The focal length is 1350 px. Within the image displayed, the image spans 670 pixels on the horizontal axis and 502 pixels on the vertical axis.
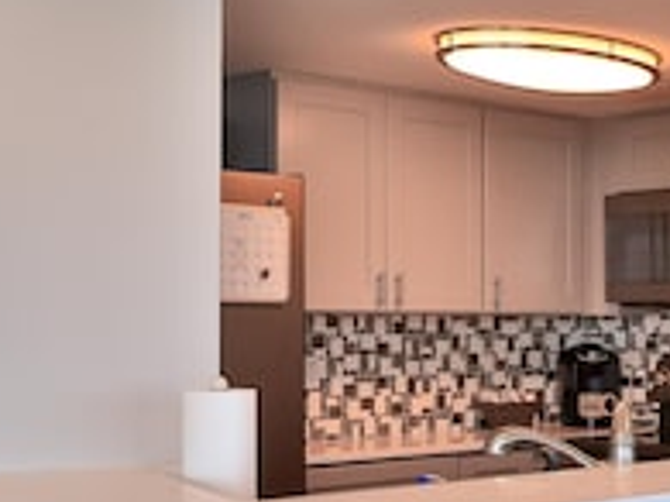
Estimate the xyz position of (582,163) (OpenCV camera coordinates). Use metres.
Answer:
(1.00, -0.35, 5.39)

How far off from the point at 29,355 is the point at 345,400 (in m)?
2.79

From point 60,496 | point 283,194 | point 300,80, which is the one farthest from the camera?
point 300,80

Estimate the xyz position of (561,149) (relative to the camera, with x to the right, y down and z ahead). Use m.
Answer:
(0.91, -0.40, 5.34)

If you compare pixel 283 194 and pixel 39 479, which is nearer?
pixel 39 479

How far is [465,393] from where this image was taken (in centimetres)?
539

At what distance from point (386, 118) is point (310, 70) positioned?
0.39m

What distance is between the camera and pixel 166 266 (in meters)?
2.50

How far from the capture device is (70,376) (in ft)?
7.88

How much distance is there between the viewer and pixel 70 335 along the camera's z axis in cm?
241

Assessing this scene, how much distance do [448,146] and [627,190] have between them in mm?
772

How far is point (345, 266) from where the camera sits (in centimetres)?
466

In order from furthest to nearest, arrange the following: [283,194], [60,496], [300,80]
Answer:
[300,80], [283,194], [60,496]

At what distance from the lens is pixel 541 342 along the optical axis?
5.63 meters

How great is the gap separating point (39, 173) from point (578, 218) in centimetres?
331

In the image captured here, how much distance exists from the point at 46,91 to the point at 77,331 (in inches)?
16.4

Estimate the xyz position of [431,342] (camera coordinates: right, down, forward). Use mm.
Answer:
(383, 360, 5309)

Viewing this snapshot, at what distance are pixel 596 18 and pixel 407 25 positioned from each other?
1.75ft

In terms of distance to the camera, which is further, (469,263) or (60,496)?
(469,263)

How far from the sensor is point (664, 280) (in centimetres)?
494

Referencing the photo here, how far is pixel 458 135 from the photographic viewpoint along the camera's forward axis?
5013mm

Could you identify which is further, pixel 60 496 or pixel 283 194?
pixel 283 194

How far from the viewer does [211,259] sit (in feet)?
8.37
